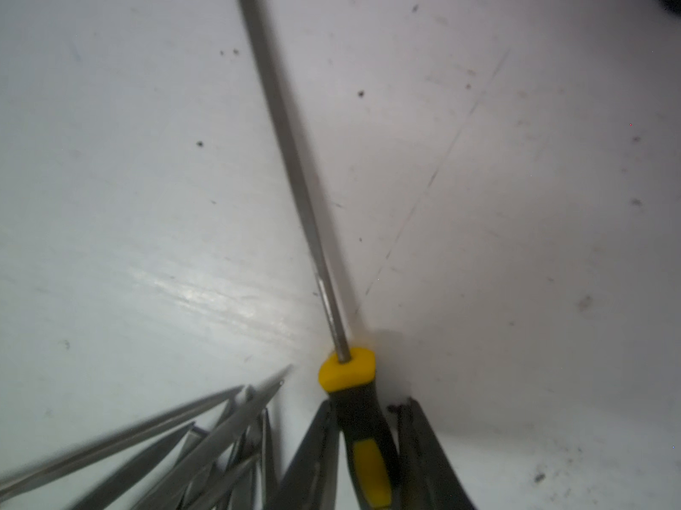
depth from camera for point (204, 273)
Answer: roughly 8.6 centimetres
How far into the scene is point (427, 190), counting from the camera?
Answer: roughly 7.4 centimetres
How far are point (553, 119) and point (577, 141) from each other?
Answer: roughly 0.8 centimetres
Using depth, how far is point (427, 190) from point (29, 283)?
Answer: roughly 11.8 centimetres
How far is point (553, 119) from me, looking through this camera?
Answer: roughly 6.7 centimetres
